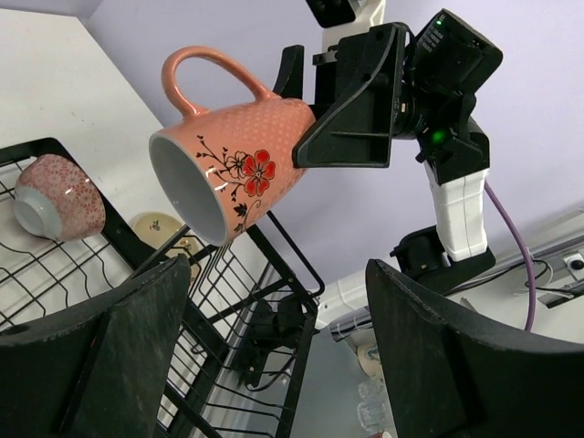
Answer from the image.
The point at (109, 331) is at a depth of 3 inches.
The distance from the point at (252, 47) to the point at (222, 422) is 29 inches.
Along the camera's viewing axis, the point at (530, 245) is 33 inches out.
The point at (530, 245) lies at a distance from the point at (109, 331) of about 39 inches.
The point at (214, 272) lies at roughly 29 inches from the camera.
The point at (505, 260) and the point at (214, 272) are 27 inches apart.
